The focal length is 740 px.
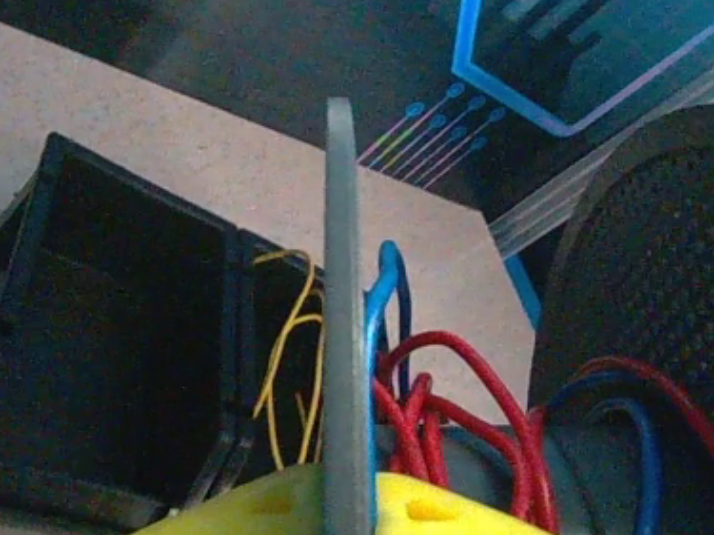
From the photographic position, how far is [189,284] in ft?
1.438

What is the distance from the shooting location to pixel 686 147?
124mm

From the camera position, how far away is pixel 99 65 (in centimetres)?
55.6

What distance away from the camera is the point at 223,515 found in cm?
7.8

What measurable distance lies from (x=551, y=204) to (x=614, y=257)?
2.580 feet

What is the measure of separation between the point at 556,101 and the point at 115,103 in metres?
0.459

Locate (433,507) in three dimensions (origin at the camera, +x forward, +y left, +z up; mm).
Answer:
(81, -8, -26)

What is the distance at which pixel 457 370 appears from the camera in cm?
68.8

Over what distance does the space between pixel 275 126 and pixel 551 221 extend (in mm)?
400

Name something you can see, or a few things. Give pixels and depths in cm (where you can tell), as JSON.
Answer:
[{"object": "yellow cable", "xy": [273, 372]}, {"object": "blue cable", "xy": [385, 299]}, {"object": "black box", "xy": [88, 358], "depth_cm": 41.0}, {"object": "thin flange", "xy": [347, 358], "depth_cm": 6.2}, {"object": "red cable", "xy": [480, 368]}]

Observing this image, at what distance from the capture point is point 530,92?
0.754m

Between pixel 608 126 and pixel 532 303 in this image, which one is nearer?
pixel 608 126

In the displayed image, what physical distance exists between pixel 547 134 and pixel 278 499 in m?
0.795

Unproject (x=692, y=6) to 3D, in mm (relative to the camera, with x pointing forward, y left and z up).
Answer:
(710, -323, 252)

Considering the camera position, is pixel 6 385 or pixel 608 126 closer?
pixel 6 385

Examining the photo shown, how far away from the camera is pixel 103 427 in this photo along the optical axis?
1.294 feet

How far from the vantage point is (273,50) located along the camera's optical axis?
0.605 meters

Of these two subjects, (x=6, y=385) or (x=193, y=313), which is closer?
(x=6, y=385)
